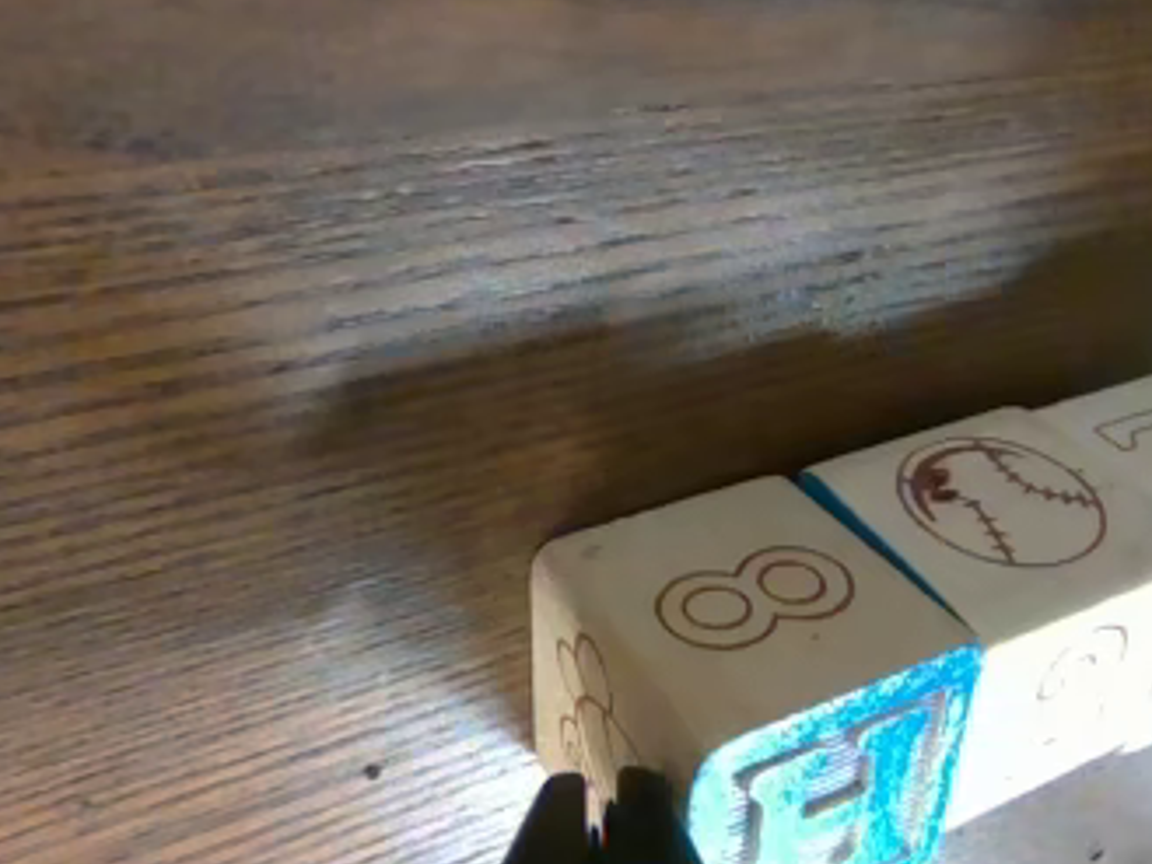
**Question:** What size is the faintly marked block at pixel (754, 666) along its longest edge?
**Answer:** 4.6 cm.

